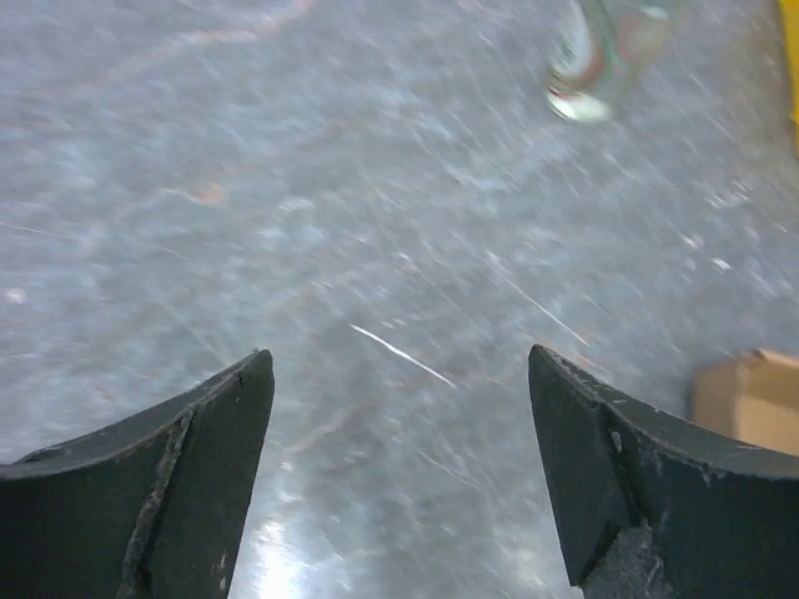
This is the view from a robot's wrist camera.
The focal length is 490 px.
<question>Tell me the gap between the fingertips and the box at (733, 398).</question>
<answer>The gap between the jaw tips and the box at (733, 398) is about 20.9 centimetres.</answer>
